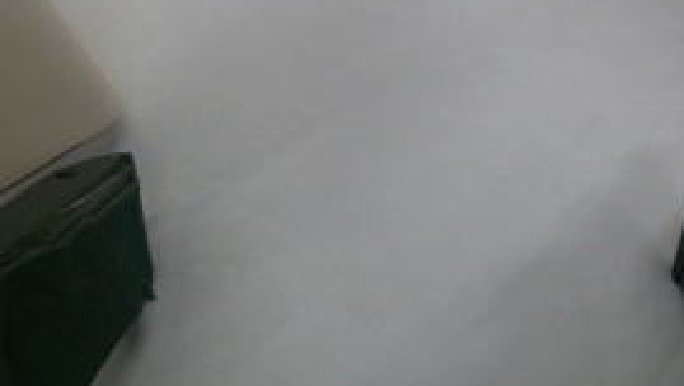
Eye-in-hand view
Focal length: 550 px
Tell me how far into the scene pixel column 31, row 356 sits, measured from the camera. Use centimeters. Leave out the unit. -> 6.3
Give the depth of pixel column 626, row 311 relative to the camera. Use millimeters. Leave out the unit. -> 86
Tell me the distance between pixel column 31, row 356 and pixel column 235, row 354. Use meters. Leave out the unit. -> 0.029
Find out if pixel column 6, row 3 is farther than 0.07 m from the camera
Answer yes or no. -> yes
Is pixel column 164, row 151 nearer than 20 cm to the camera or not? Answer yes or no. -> yes
